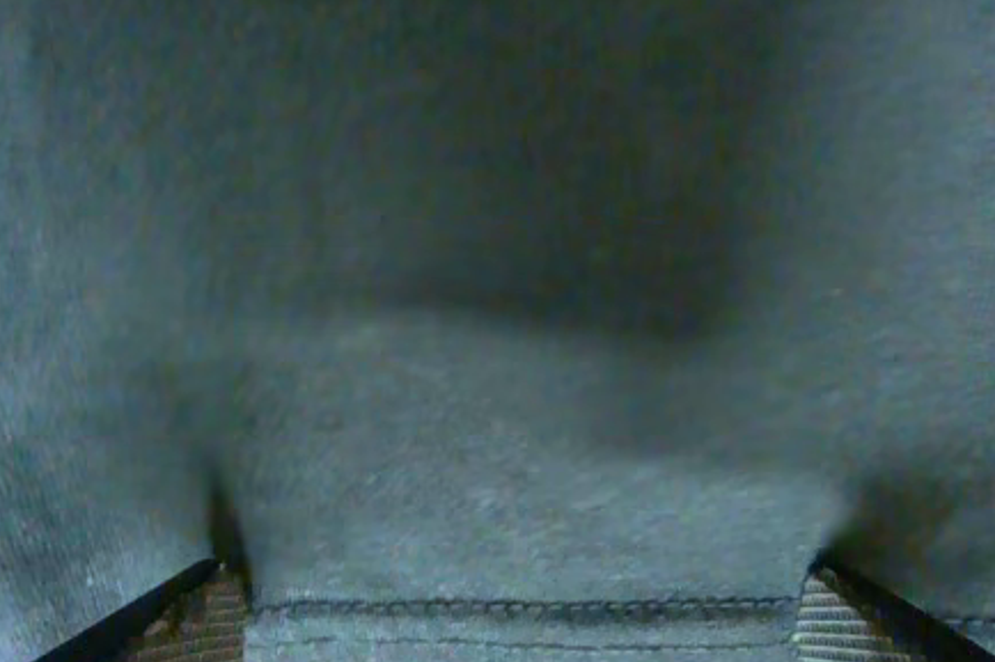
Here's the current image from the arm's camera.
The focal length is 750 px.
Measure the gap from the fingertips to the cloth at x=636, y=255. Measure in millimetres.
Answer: 48 mm.
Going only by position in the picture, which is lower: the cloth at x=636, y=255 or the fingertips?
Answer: The fingertips.
